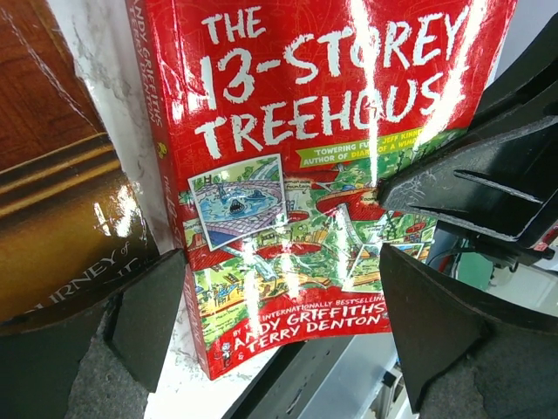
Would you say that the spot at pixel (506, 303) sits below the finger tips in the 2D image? yes
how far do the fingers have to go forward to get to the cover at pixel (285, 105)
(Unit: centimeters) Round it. around 3 centimeters
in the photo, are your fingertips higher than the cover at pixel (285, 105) no
